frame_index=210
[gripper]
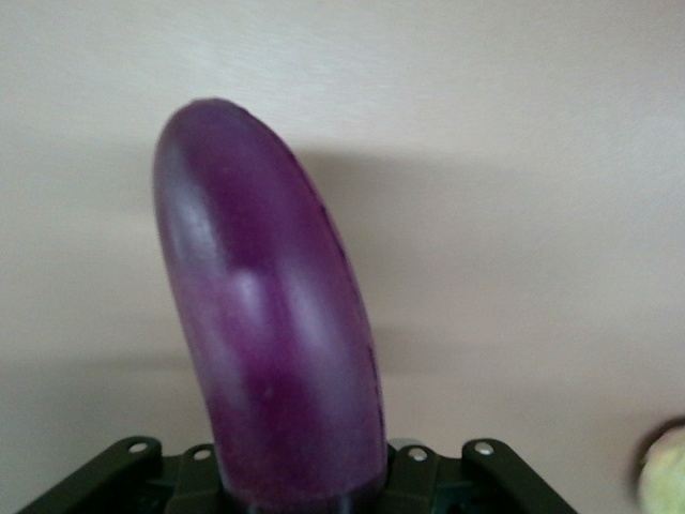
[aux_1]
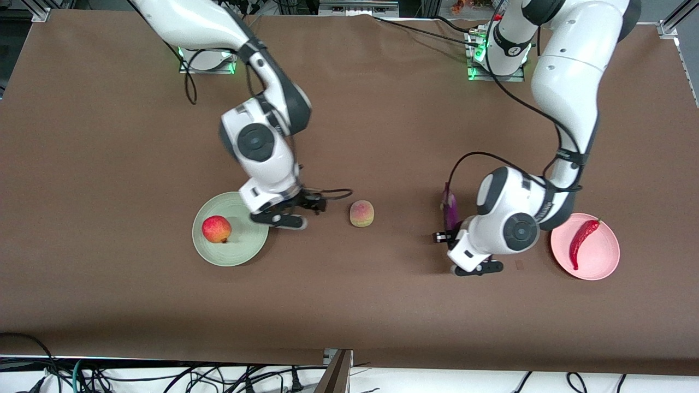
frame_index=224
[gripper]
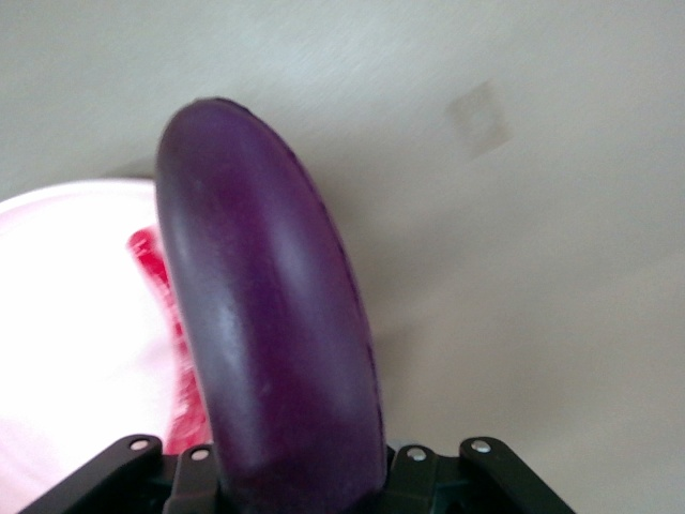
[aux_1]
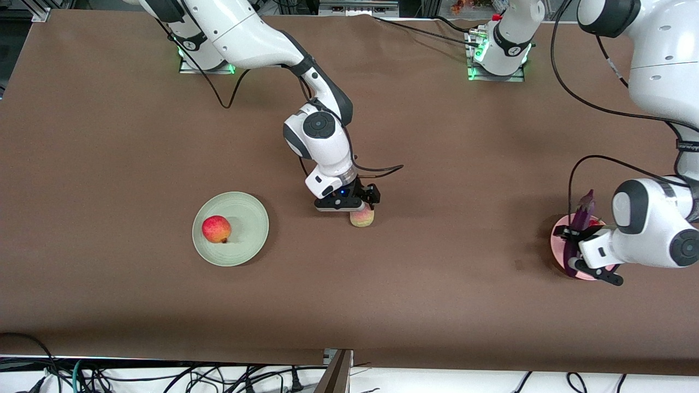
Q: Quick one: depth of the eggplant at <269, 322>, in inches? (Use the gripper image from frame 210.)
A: 3.0
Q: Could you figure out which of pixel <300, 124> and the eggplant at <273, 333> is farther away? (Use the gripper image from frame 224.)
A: pixel <300, 124>
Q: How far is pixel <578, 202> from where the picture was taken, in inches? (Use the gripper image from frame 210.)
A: 8.4
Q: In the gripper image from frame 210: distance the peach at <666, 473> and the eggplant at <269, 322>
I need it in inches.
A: 11.2
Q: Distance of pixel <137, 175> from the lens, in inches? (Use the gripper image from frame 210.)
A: 7.4
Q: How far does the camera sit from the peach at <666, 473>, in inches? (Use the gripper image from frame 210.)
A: 9.5
